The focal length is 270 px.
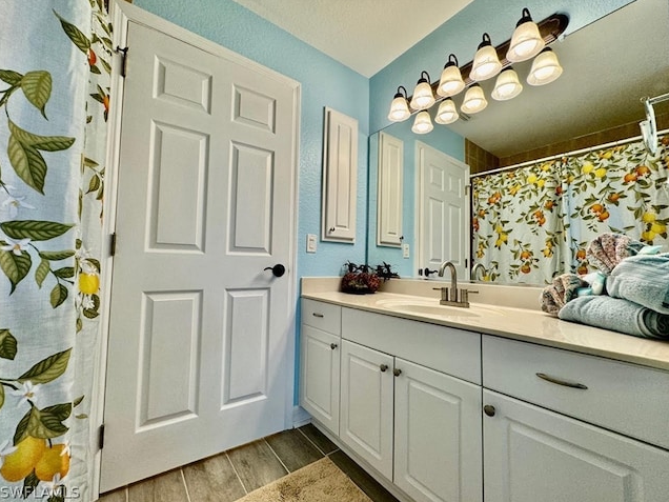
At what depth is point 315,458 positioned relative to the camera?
1.34 metres

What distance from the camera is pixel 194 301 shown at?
132 centimetres

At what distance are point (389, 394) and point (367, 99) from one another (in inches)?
80.6

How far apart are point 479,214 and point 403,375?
967 millimetres

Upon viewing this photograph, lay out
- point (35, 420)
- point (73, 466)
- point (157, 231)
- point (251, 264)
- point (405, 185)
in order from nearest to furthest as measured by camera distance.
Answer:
point (35, 420) < point (73, 466) < point (157, 231) < point (251, 264) < point (405, 185)

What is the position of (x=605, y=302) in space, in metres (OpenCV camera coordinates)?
(0.79, 0.15, 0.79)

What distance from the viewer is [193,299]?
4.31 feet

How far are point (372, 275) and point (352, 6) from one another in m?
1.59

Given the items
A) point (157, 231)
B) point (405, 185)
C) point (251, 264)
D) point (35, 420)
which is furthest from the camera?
point (405, 185)

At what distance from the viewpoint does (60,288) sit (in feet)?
1.72

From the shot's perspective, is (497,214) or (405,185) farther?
(405,185)

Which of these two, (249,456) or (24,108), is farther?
(249,456)

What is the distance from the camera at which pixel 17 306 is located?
19.1 inches

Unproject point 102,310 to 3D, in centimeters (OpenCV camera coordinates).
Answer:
(-95, 25, 110)

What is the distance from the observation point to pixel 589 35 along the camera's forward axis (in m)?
1.14

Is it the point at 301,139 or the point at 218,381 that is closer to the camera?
the point at 218,381

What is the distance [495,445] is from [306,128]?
1.79 meters

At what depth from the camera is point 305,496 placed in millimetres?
1112

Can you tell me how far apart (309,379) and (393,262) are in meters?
0.93

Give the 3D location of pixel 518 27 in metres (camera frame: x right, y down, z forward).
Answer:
(0.85, -1.03, 1.25)

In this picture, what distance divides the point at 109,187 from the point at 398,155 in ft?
5.48

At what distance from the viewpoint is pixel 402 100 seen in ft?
5.93

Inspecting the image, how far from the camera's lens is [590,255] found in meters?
0.96
